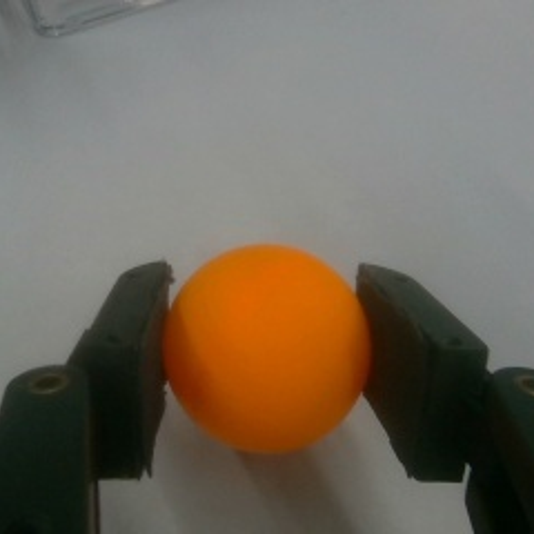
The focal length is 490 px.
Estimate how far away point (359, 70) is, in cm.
18.7
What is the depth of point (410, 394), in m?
0.074
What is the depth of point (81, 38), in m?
0.199
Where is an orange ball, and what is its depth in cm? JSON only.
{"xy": [265, 339], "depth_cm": 7.5}
